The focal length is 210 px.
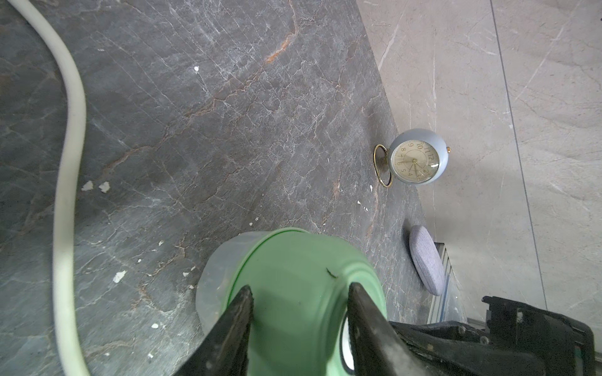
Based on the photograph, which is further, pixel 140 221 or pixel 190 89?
pixel 190 89

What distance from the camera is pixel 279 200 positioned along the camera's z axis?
0.215m

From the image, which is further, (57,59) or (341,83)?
(341,83)

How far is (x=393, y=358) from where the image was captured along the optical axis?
0.198 ft

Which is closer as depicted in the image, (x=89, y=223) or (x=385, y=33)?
(x=89, y=223)

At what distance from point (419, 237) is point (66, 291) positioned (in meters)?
0.451

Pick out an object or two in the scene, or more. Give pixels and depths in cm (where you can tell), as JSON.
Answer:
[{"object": "thick white cord", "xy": [68, 163]}, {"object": "grey cushion", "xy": [426, 260], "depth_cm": 39.9}]

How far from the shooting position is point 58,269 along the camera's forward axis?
0.107m

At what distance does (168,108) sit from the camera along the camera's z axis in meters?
0.156

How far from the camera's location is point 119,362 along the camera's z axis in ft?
0.402

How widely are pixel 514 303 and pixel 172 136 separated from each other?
0.914 feet

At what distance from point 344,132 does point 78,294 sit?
0.298 meters

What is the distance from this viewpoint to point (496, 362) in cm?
11.9

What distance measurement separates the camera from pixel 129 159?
0.137 meters

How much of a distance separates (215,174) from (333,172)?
0.159 metres

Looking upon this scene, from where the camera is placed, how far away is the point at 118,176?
0.132 meters

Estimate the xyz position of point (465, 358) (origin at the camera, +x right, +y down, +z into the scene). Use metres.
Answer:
(0.097, 0.099, 0.124)

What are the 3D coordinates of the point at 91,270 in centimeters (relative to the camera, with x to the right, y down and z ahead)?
(-11.9, 4.8, 11.9)
